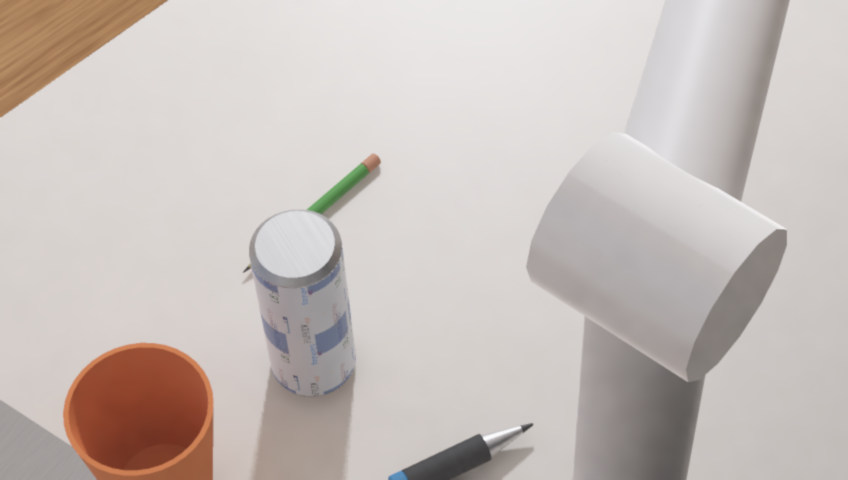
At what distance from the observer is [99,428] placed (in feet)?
3.697

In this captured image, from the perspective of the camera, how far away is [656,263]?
0.683 metres

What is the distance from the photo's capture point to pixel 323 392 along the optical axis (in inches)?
46.83

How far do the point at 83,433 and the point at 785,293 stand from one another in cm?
44.5

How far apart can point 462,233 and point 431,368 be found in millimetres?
102

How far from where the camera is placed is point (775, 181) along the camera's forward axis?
1274 mm

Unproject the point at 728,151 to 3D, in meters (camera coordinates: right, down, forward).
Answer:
(0.114, -0.033, 0.730)

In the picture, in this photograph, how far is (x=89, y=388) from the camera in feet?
3.622

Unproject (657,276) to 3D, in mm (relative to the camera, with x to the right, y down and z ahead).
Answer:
(82, 13, 682)

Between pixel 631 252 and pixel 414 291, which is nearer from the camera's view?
pixel 631 252

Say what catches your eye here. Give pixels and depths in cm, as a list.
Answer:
- cup (142, 415): 115.0 cm

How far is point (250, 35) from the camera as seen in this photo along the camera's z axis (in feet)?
4.451

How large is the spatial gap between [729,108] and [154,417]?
51.9cm

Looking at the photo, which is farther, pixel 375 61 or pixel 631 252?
pixel 375 61

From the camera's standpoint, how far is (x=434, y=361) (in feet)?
3.962

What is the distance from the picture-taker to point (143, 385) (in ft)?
3.706

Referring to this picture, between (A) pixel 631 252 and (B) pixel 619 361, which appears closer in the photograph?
(A) pixel 631 252

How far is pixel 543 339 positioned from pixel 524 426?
6.9 centimetres
